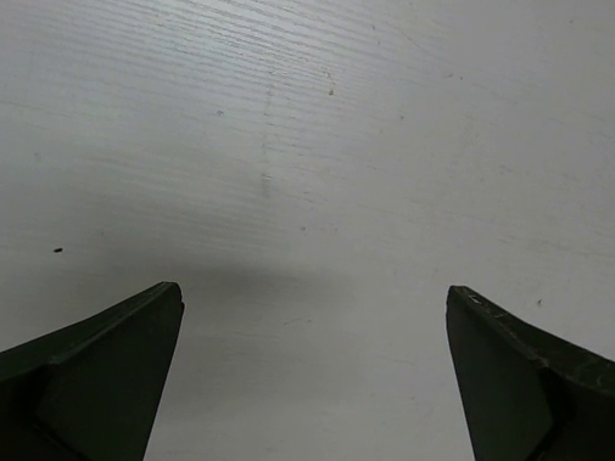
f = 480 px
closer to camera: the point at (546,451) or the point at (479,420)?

the point at (546,451)

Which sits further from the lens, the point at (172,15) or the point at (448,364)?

the point at (448,364)

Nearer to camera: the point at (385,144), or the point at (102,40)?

the point at (102,40)

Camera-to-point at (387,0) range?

9.7 in

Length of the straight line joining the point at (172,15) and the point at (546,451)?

8.8 in

